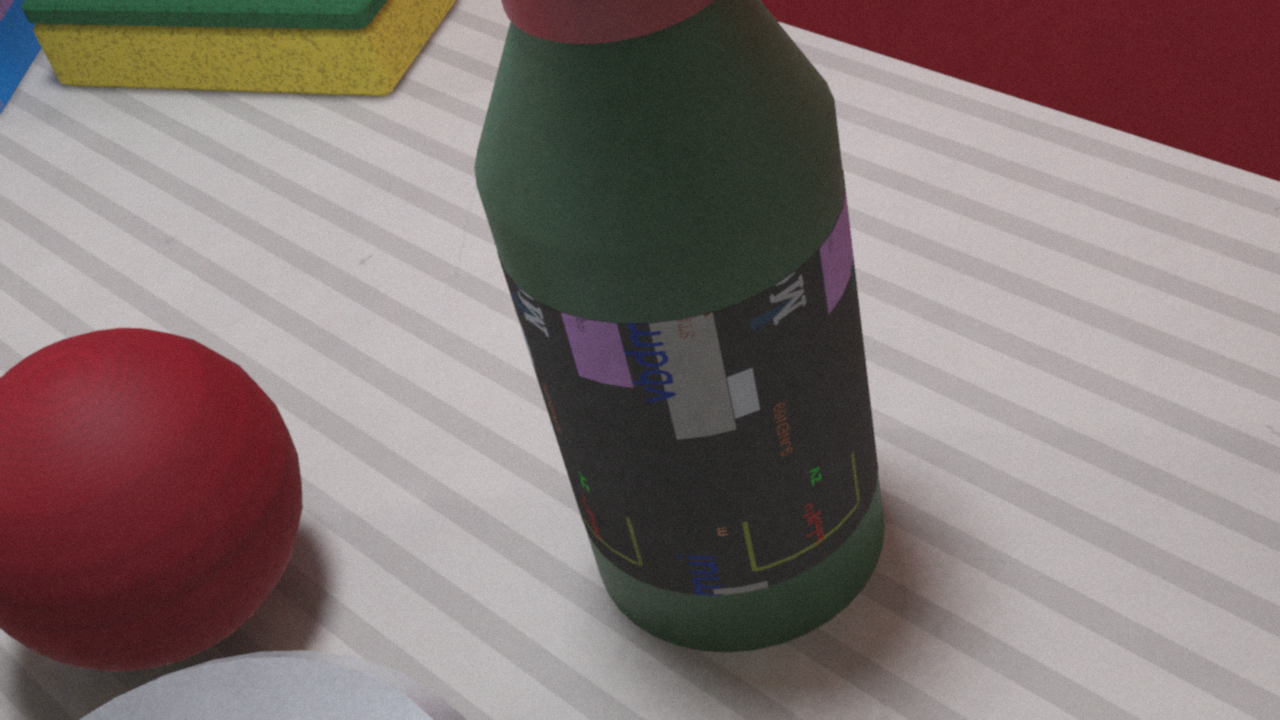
<question>Give the depth of the surface at (1058, 327) relative to the camera.
A. 0.63 m
B. 0.29 m</question>
<answer>B</answer>
<question>The surface at (440, 446) from the ball @ (139, 499), distance?
A. 0.02 m
B. 0.04 m
C. 0.15 m
D. 0.07 m</question>
<answer>D</answer>
<question>Less than 0.12 m from the camera: is that where the ball @ (139, 499) is?
A. No
B. Yes</question>
<answer>A</answer>
